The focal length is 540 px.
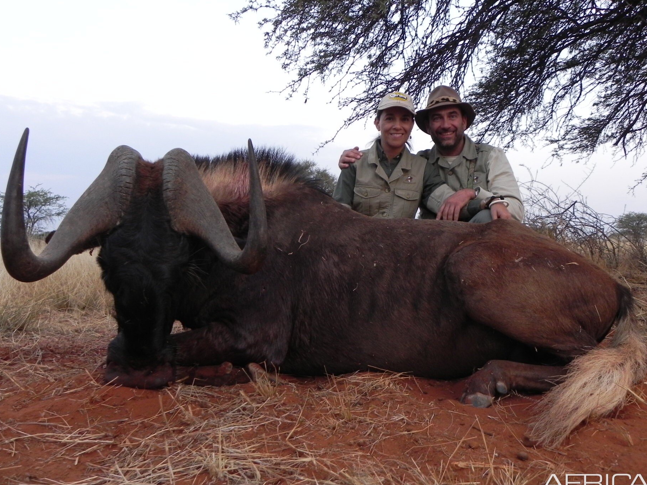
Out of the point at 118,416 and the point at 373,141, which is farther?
the point at 373,141

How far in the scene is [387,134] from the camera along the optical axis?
5420 millimetres

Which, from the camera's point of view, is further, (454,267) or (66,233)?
(454,267)

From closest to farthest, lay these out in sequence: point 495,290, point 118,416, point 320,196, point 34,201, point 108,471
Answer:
point 108,471 → point 118,416 → point 495,290 → point 320,196 → point 34,201

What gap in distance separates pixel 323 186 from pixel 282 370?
1.51 metres

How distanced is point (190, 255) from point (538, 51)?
19.0 feet

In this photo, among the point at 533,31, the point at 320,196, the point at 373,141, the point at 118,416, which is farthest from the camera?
the point at 533,31

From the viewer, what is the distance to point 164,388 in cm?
312

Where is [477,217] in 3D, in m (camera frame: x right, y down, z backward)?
(1.40, -0.23, -4.91)

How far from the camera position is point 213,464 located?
222cm

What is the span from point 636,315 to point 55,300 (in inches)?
235

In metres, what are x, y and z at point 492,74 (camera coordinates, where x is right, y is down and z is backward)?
(2.27, -2.25, -7.23)

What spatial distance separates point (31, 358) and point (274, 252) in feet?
6.42

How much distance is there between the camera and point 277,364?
359 cm

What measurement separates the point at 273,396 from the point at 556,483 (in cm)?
151

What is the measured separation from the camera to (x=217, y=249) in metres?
3.07

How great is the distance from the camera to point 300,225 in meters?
3.90

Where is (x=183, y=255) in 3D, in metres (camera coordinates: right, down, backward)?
(-0.81, 0.08, -3.12)

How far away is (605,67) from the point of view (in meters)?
7.13

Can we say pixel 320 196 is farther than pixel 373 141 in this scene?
No

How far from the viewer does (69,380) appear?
10.8 feet

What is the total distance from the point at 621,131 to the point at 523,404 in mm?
5816

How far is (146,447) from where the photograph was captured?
2439 millimetres
